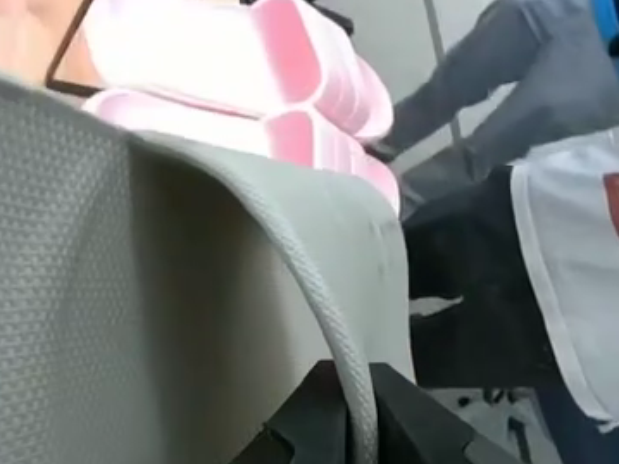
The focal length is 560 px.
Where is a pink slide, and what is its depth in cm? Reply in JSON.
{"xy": [292, 137], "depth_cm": 36.8}
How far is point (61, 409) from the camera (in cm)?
11.9
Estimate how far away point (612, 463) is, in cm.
144.8
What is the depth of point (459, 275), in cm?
94.7
